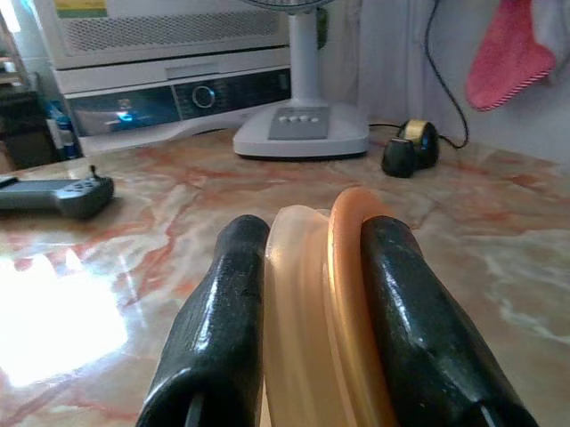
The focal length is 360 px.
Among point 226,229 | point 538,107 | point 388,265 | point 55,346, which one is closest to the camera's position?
point 388,265

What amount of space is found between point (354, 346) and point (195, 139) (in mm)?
627

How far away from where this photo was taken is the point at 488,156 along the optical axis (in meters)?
0.505

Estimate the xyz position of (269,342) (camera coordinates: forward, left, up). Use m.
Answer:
(0.076, 0.003, -0.028)

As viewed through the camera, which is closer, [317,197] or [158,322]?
[158,322]

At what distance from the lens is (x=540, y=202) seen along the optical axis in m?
0.384

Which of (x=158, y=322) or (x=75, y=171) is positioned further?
(x=75, y=171)

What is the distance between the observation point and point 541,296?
25.7 cm

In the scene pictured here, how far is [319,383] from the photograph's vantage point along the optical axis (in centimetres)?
7.1

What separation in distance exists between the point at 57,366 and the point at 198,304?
22.6cm

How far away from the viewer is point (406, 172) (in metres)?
0.449

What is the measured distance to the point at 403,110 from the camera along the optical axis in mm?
675

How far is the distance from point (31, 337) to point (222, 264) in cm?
25.5

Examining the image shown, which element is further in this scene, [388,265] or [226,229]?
[226,229]

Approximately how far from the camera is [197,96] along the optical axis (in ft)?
2.400

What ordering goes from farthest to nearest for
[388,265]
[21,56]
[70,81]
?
[21,56] → [70,81] → [388,265]

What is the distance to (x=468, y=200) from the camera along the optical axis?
1.284 ft

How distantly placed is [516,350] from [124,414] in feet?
0.772

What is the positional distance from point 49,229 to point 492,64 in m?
0.627

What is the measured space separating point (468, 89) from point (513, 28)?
0.310ft

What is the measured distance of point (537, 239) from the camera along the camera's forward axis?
320mm

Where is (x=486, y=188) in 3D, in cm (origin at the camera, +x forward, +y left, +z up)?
(41.9, -23.8, 3.0)

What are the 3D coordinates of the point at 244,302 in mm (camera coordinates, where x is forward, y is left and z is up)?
(64, 7, -16)
